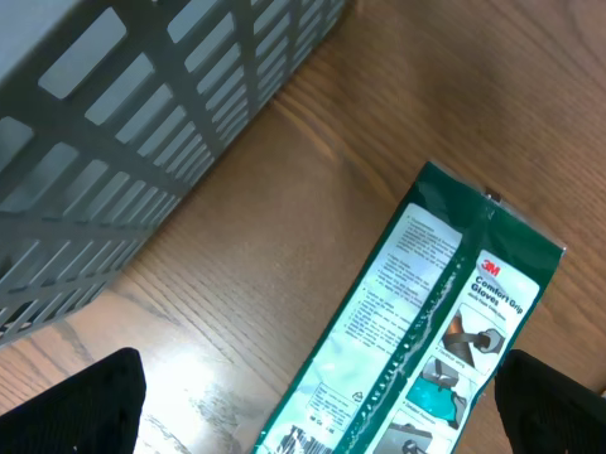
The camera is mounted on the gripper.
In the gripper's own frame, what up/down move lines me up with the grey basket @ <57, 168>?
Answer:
up by 1.3 in
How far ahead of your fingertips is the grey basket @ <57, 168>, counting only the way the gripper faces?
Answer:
2.0 in
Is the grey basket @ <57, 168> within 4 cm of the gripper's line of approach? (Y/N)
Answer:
N
